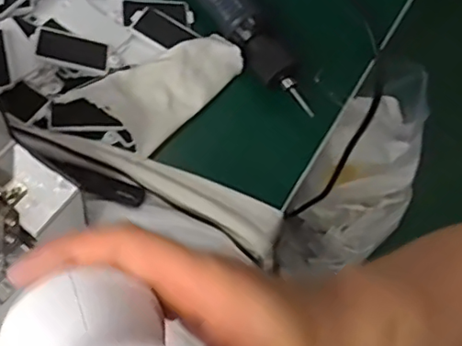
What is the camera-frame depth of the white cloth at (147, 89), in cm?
45.3
